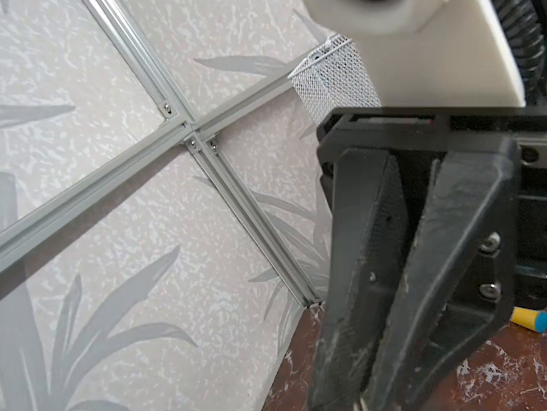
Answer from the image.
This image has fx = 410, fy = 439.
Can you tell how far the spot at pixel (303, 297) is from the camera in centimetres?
86.9
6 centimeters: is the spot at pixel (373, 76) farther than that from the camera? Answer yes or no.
Yes
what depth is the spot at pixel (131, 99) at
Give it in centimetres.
73.7
